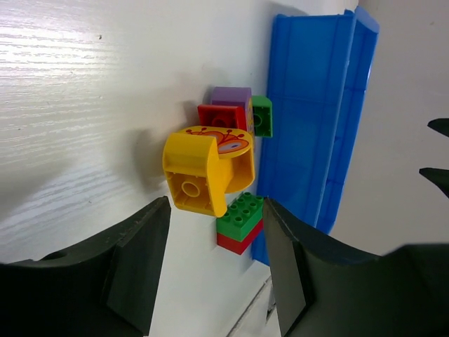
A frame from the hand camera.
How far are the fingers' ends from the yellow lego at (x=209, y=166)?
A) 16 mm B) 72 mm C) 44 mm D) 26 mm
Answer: D)
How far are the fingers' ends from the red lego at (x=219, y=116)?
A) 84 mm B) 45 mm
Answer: A)
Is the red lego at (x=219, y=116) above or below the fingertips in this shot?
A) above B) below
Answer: A)
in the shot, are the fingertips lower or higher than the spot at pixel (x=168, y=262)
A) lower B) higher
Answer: B)
